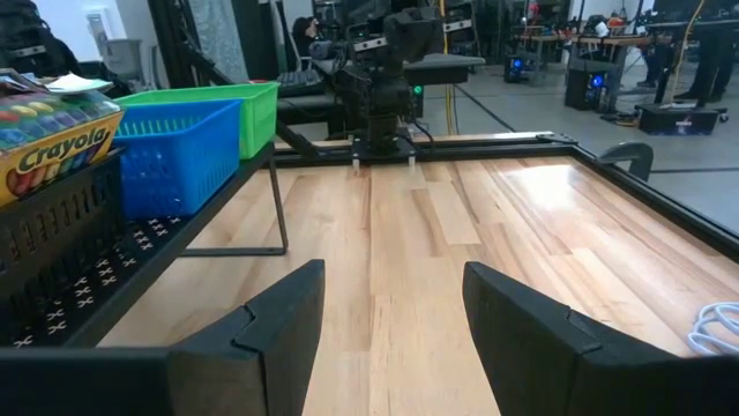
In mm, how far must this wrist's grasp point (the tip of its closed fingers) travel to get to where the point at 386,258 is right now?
329

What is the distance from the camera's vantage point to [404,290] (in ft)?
1.25

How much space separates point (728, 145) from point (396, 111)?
4075 mm

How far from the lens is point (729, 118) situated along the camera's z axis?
150.60 inches

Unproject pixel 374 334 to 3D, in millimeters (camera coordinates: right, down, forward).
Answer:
(7, 108, 327)

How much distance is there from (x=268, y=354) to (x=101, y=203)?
181 mm

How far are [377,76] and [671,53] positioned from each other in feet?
15.10

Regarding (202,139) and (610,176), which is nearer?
(202,139)

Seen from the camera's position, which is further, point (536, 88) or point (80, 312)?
point (536, 88)

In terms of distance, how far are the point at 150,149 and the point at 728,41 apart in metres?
5.17

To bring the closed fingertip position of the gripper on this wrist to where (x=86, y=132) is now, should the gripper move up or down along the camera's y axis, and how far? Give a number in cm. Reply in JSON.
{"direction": "up", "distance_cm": 5.2}

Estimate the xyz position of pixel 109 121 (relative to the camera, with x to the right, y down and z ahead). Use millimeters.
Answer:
(-121, -42, 175)

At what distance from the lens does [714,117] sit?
349.2cm

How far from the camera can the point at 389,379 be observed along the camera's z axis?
0.28 metres

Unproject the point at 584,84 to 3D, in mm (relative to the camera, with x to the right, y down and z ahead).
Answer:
(2728, -1563, 4642)

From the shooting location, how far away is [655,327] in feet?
1.05

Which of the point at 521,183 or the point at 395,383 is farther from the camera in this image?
the point at 521,183

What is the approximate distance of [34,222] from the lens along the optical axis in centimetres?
14.9

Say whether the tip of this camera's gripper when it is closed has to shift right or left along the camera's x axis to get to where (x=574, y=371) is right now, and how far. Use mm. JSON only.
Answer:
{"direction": "right", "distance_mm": 22}

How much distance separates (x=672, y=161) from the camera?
3009 mm

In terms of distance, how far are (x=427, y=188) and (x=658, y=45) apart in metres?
4.65

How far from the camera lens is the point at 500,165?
2.285 feet

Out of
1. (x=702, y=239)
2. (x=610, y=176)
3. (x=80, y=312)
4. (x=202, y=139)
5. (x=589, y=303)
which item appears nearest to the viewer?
(x=80, y=312)

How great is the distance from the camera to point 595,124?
4081 millimetres

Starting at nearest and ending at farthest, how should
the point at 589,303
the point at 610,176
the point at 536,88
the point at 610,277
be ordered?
the point at 589,303, the point at 610,277, the point at 610,176, the point at 536,88

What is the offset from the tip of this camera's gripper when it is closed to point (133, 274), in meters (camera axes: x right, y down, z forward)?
(-0.128, 0.014, 0.077)

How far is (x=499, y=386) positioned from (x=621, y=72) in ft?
17.73
